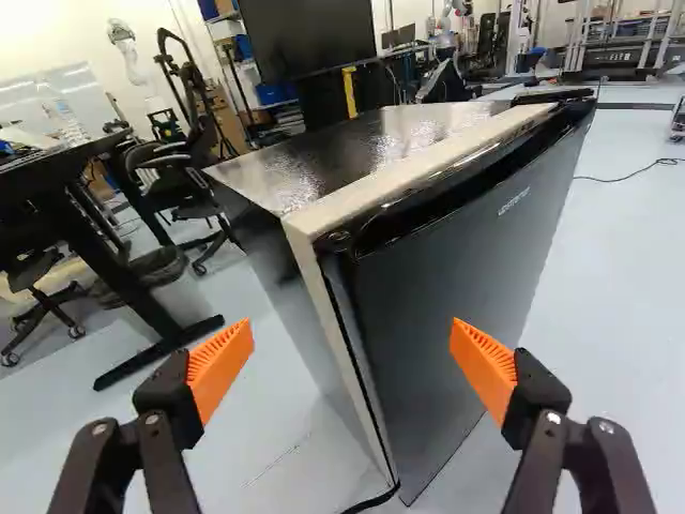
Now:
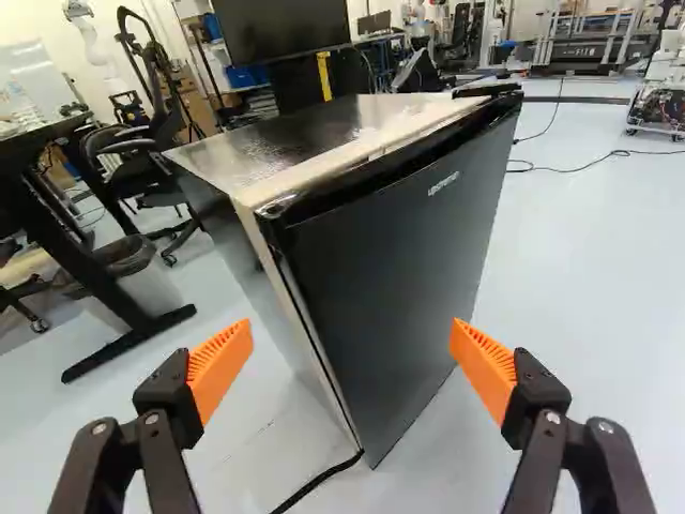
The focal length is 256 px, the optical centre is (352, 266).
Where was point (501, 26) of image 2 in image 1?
[527, 34]
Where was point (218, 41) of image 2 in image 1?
[249, 60]
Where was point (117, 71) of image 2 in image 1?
[156, 90]
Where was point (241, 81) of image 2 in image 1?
[270, 98]
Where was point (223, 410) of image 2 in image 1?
[248, 428]
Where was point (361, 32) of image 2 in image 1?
[385, 46]
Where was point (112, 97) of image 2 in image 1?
[151, 115]
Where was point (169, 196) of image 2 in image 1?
[202, 209]
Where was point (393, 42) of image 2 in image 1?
[417, 54]
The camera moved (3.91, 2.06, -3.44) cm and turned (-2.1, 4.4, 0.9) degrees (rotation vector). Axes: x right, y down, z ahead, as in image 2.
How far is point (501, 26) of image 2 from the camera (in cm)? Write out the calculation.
Same point in image 1: (527, 34)
Lens distortion: too large to triangulate
Estimated depth ≈ 654.4 cm
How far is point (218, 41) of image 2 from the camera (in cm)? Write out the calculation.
Same point in image 1: (249, 60)
Lens distortion: small
Without the rotation = (249, 60) rotated by (2.1, -4.4, -0.9) degrees = (218, 38)
Parallax in y = 38 - 41 = -3 px, too small to triangulate
Estimated depth ≈ 323.6 cm
